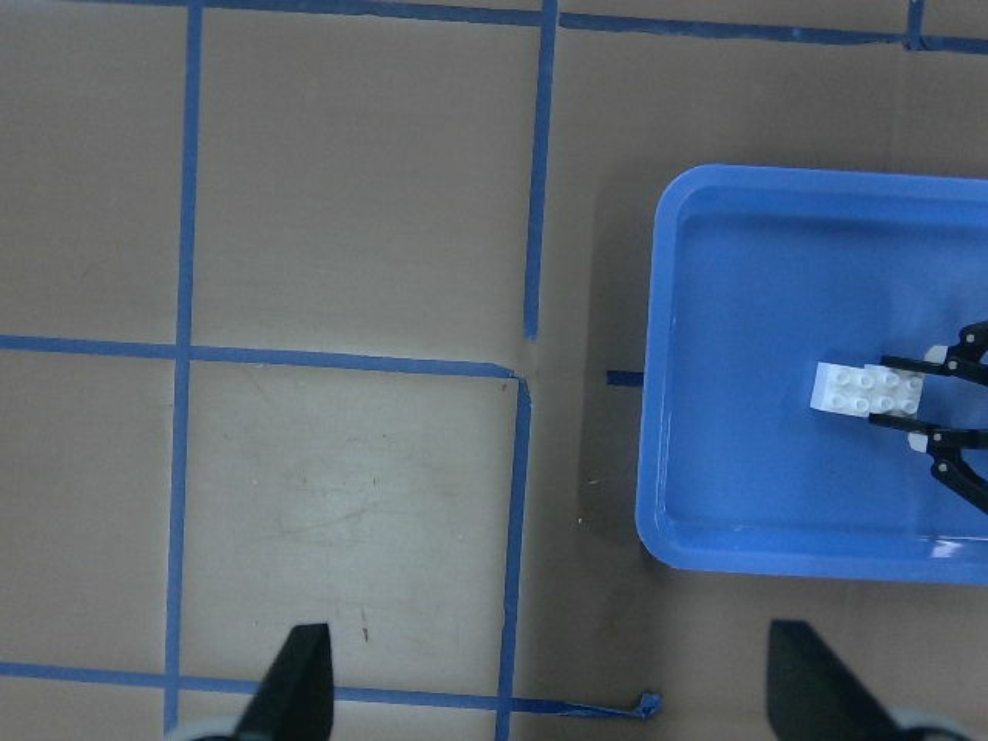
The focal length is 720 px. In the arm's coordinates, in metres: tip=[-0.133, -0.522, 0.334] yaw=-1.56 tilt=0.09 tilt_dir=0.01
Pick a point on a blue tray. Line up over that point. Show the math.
Blue tray: at (788, 269)
Spot straight below the gripper: (520, 443)
Gap right in the picture ≈ 0.186 m
Gap up in the picture ≈ 0.117 m
Picture right, in the arm's axes = (cos(yaw), sin(yaw)) = (cos(-1.56), sin(-1.56)) = (0.011, -1.000)
Picture up, in the arm's axes = (-sin(yaw), cos(yaw)) = (1.000, 0.011)
Move = gap right · picture right + gap up · picture up = 0.186 · (0.011, -1.000) + 0.117 · (1.000, 0.011) = (0.119, -0.185) m
New position = tip + move = (-0.133, -0.522) + (0.119, -0.185) = (-0.014, -0.707) m
Distance to move = √(0.119² + (-0.185)²) = 0.220 m
Lined up to begin with (within 0.02 m)? 0.220 ≥ 0.02, so no
